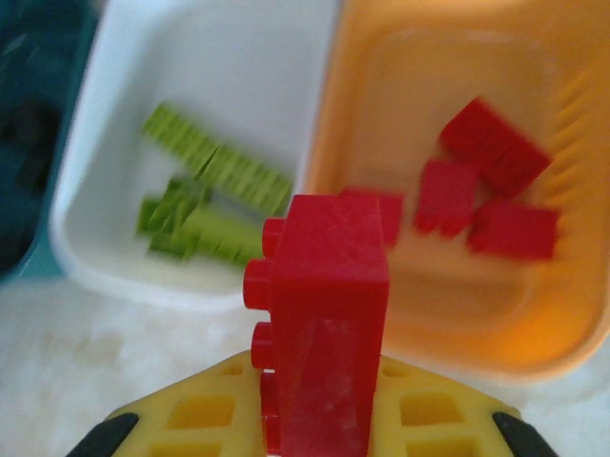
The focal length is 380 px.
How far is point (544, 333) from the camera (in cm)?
21.3
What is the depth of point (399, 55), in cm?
28.2
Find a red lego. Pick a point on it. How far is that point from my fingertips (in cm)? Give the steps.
Where the fingertips would meet: pixel (307, 374), depth: about 9.3 cm
Red lego: pixel (477, 135), depth: about 24.2 cm
Ahead = object depth - fingertip depth = 24.2 - 9.3 = 14.9 cm
Right of the fingertips: about 11.2 cm
Down from the fingertips: about -9.8 cm
Straight-line distance = sqrt(ahead^2 + right^2 + down^2) = sqrt(14.9^2 + 11.2^2 + (-9.8)^2) = 21.1 cm
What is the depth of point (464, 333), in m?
0.245
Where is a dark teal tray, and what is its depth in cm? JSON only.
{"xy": [45, 33], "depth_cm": 33.6}
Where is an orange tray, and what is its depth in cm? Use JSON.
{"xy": [412, 61], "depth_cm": 28.0}
